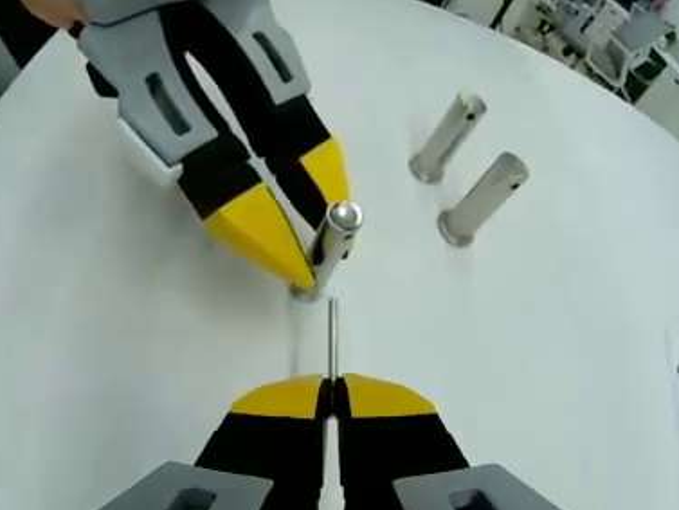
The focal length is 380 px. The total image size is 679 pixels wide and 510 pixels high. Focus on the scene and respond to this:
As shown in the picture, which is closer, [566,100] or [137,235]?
[137,235]

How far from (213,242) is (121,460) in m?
0.112

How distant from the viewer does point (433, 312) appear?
199 millimetres

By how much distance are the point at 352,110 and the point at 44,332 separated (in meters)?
0.236

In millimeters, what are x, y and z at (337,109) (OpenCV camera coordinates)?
(-1, -102, 254)

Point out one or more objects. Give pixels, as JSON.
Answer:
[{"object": "thin cotter pin", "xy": [332, 336]}]

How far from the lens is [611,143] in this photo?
1.306 ft

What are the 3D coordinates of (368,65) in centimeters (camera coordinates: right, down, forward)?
(2.6, -15.9, 29.4)

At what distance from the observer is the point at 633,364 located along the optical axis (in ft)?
0.746

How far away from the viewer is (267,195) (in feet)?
0.435

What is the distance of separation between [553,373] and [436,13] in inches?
17.17

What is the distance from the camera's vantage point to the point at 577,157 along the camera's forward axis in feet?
1.111

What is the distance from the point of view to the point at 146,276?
6.33 inches

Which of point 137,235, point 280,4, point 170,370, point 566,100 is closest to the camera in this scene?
point 170,370

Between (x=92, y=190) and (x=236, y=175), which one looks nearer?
(x=236, y=175)

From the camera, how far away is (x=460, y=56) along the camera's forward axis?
36.0 cm

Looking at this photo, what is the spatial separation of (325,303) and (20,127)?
0.218 m

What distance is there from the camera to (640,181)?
0.382 metres
